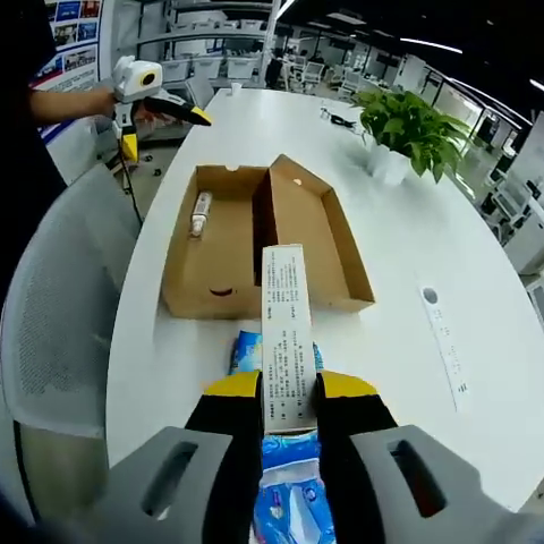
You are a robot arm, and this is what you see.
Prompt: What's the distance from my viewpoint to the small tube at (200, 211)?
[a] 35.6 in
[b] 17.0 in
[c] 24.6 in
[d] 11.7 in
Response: b

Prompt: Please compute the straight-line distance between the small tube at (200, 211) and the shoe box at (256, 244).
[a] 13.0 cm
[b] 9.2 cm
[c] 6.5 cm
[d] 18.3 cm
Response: a

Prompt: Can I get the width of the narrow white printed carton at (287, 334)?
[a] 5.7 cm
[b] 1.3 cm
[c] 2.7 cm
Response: c

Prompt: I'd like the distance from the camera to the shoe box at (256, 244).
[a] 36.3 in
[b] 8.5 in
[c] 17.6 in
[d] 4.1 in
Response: c

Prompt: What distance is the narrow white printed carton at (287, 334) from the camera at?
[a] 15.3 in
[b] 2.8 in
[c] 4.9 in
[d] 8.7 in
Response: c

